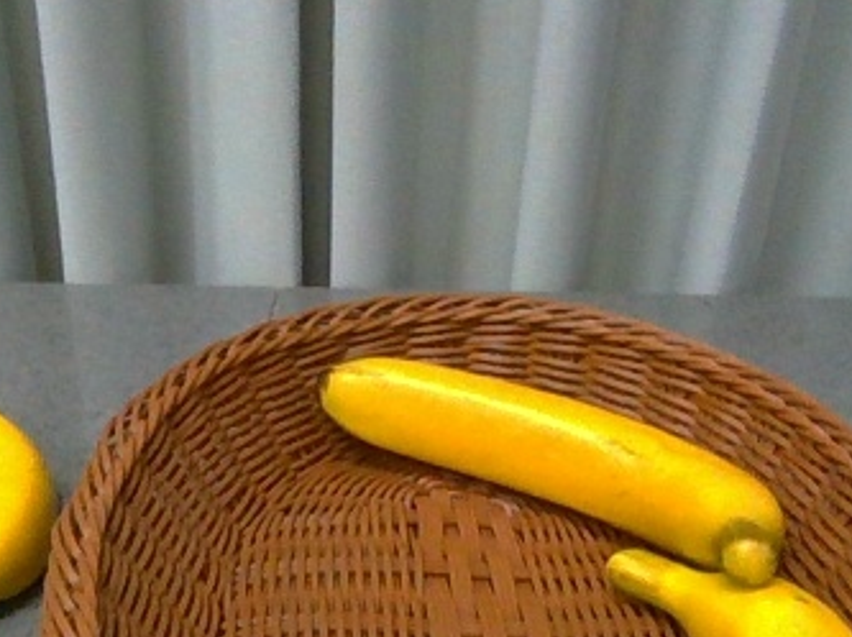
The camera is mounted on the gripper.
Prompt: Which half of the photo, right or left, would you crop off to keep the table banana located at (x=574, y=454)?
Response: left

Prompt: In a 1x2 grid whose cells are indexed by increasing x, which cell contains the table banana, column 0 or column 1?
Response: column 1

